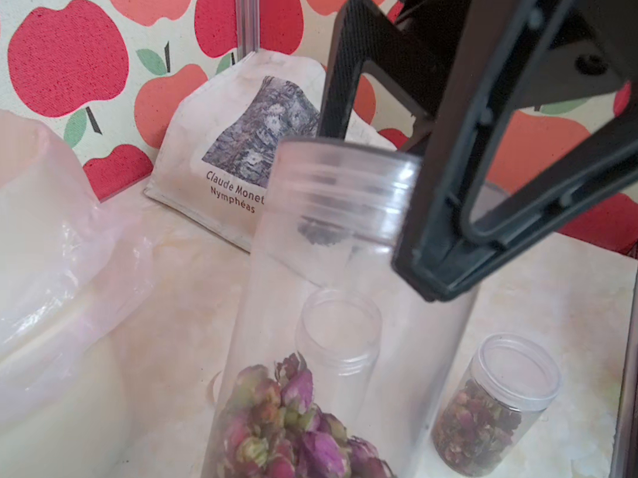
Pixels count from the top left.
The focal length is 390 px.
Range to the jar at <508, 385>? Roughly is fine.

27 centimeters

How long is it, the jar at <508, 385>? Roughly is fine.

13 centimeters

